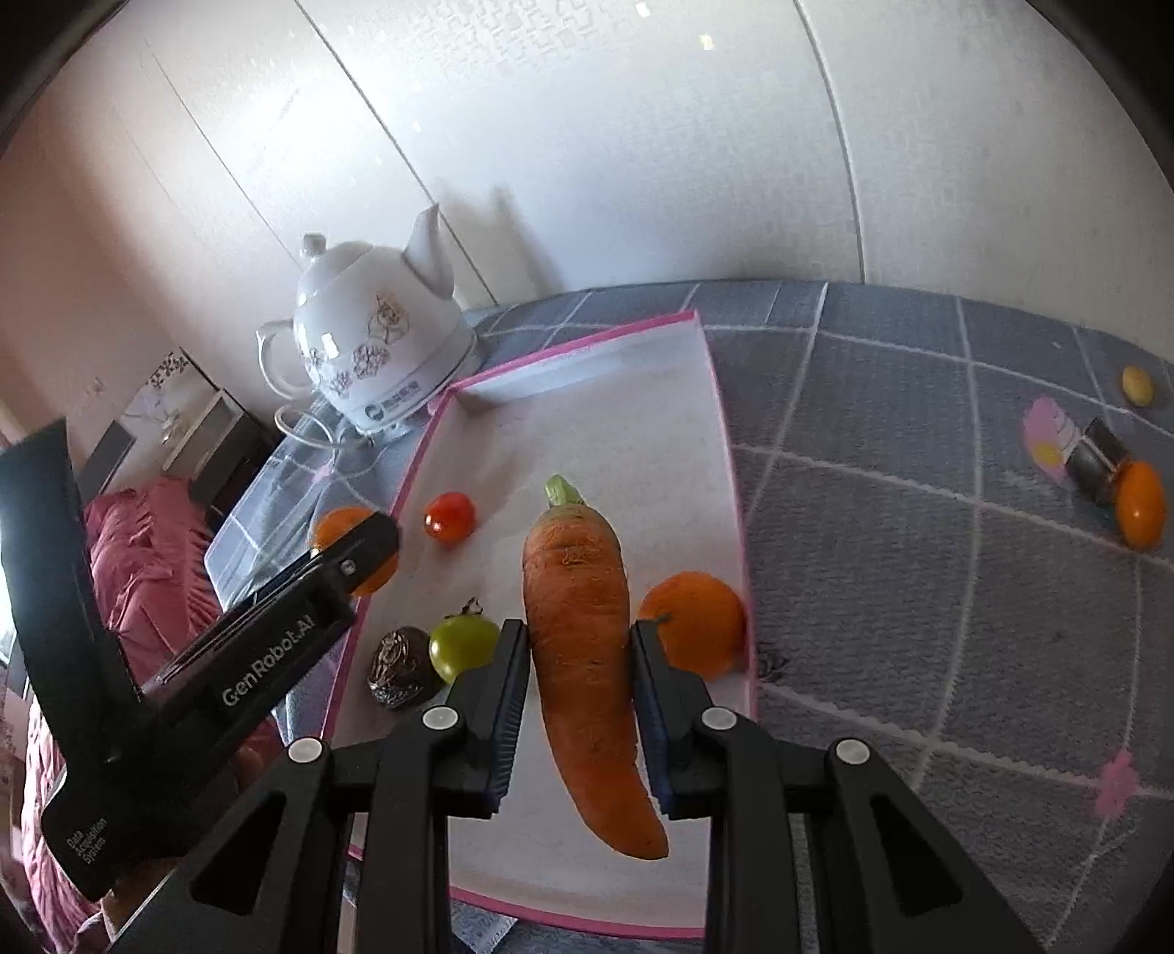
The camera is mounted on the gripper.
(1) Test: the red tomato located at (450, 516) width greater than 10 mm? (Y/N)
Solution: Y
(2) Give me the range from the camera to the long carrot. Measure in millimetres. Just the number.
Solution: 108
(3) For my depth test, please say which of the tray and the green tomato located at (463, 646) is the farther object.
Solution: tray
(4) Compare the depth of the red tomato located at (450, 516) and the dark wrinkled fruit; which is closer to the camera?
Solution: dark wrinkled fruit
